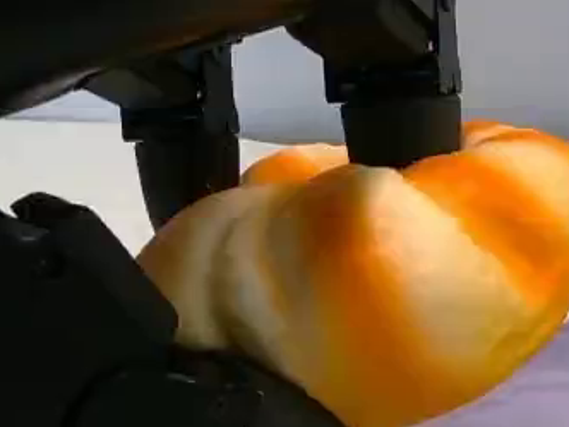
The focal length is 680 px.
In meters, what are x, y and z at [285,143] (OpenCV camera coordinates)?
(0.001, -0.052, 0.500)

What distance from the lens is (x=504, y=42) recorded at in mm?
421

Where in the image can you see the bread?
(389, 264)

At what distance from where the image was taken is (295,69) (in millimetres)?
465

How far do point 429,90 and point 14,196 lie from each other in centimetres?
36.0

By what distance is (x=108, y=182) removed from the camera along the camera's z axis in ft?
1.465

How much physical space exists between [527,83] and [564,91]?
27mm

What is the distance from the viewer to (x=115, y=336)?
9.0 centimetres

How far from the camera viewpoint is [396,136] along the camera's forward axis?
0.457 ft

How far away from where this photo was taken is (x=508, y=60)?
428 mm

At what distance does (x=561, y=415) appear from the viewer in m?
0.238

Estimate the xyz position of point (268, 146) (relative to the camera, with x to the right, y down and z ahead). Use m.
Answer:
(-0.010, -0.047, 0.473)

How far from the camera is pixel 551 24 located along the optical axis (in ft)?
1.337
